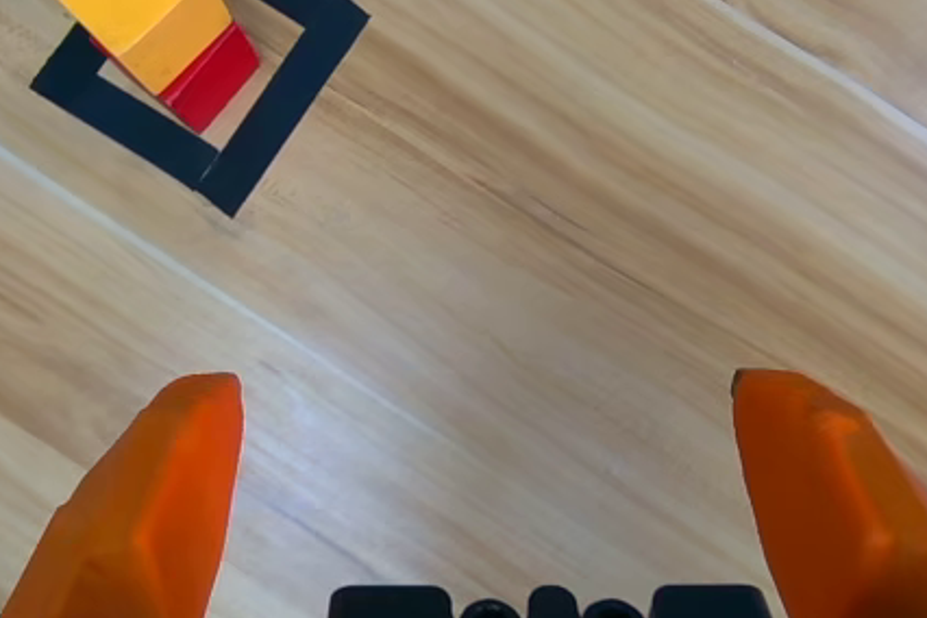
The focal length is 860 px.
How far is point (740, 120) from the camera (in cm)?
35.5
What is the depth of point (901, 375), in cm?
35.3
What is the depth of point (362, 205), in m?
0.352
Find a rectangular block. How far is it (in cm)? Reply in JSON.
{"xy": [225, 68], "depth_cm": 33.0}
